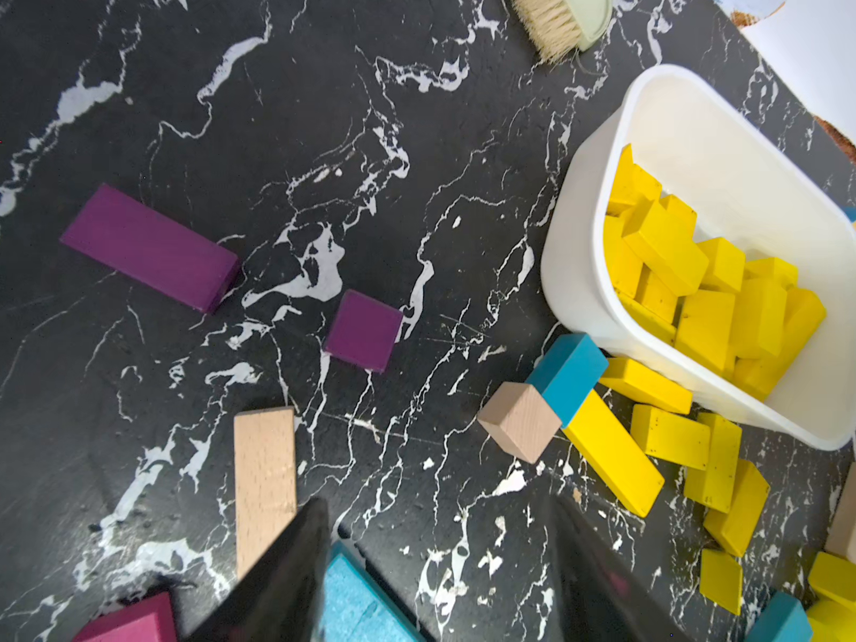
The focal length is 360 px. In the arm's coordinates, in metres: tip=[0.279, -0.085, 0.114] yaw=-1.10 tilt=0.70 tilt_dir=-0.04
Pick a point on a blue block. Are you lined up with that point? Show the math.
Blue block: pixel (571, 368)
Going straight down, the gripper lands at: (366, 441)
Offset right in the picture ≈ 0.113 m
Offset up in the picture ≈ 0.035 m
Picture right, in the arm's axes = (cos(yaw), sin(yaw)) = (cos(-1.10), sin(-1.10)) = (0.454, -0.891)
Picture up, in the arm's axes = (-sin(yaw), cos(yaw)) = (0.891, 0.454)
Move = offset right × picture right + offset up × picture up = 0.113 × (0.454, -0.891) + 0.035 × (0.891, 0.454) = (0.082, -0.085) m
Target = tip + move = (0.279, -0.085) + (0.082, -0.085) = (0.361, -0.170) m
Distance to move = √(0.082² + (-0.085)²) = 0.118 m
Lined up (within 0.02 m)? 0.118 ≥ 0.02, so no
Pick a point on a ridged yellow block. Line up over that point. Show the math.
Ridged yellow block: pixel (731, 527)
Going straight down, the gripper lands at: (366, 441)
Offset right in the picture ≈ 0.257 m
Offset up in the picture ≈ -0.072 m
Picture right, in the arm's axes = (cos(yaw), sin(yaw)) = (cos(-1.10), sin(-1.10)) = (0.454, -0.891)
Picture up, in the arm's axes = (-sin(yaw), cos(yaw)) = (0.891, 0.454)
Move = offset right × picture right + offset up × picture up = 0.257 × (0.454, -0.891) + (-0.072) × (0.891, 0.454) = (0.053, -0.262) m
Target = tip + move = (0.279, -0.085) + (0.053, -0.262) = (0.332, -0.347) m
Distance to move = √(0.053² + (-0.262)²) = 0.267 m
Lined up before the move (within 0.02 m)? 0.267 ≥ 0.02, so no
